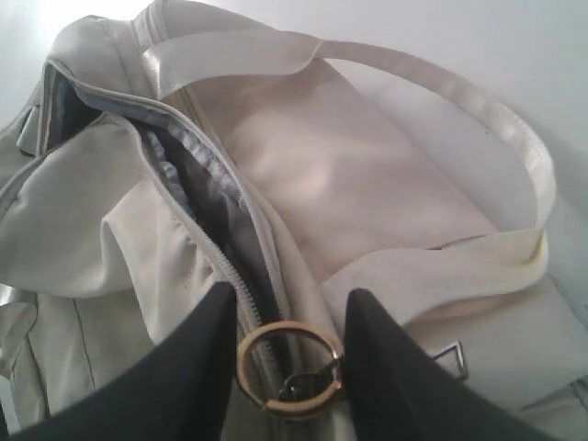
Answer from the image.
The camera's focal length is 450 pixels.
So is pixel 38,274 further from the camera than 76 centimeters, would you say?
No
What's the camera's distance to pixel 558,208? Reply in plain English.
Looking through the camera, pixel 558,208 is about 25.7 centimeters away.
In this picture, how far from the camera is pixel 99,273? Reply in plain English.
The camera is separated from pixel 99,273 by 29.8 centimeters.
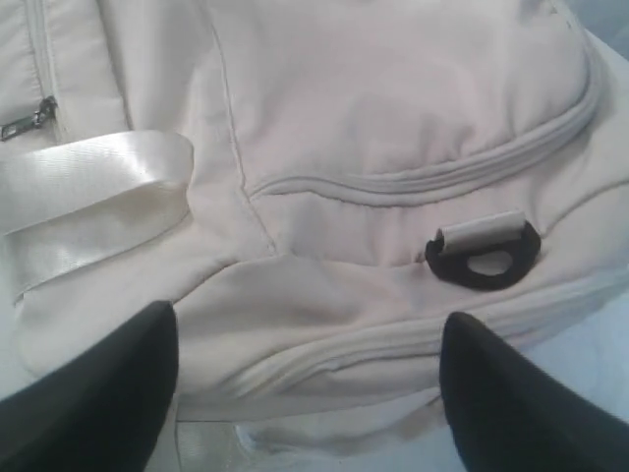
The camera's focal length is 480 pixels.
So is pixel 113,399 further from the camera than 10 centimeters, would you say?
No
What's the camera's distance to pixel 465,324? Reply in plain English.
Looking through the camera, pixel 465,324 is about 10.8 centimeters away.
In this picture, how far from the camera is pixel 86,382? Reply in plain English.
The camera is separated from pixel 86,382 by 8.0 centimeters.
